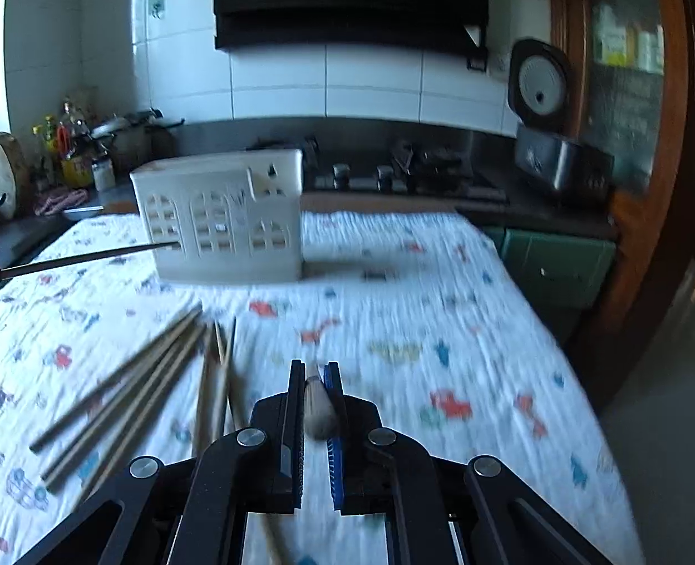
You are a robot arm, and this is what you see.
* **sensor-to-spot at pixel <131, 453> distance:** 7.7 in
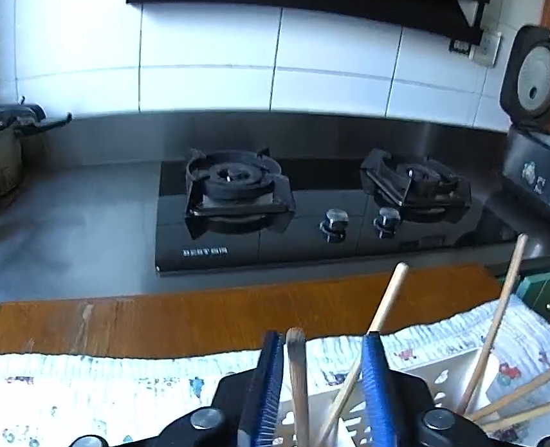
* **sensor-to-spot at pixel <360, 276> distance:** 23.5 in
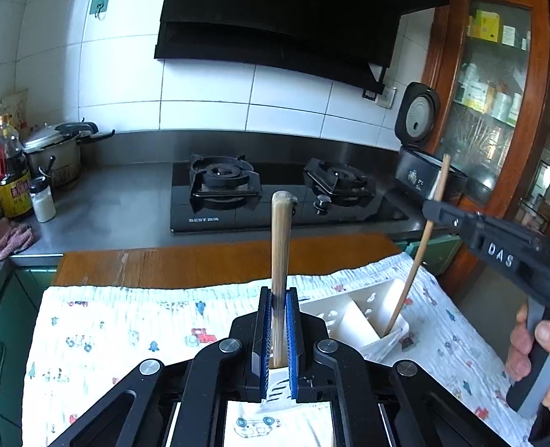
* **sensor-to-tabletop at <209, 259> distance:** 18.8 in
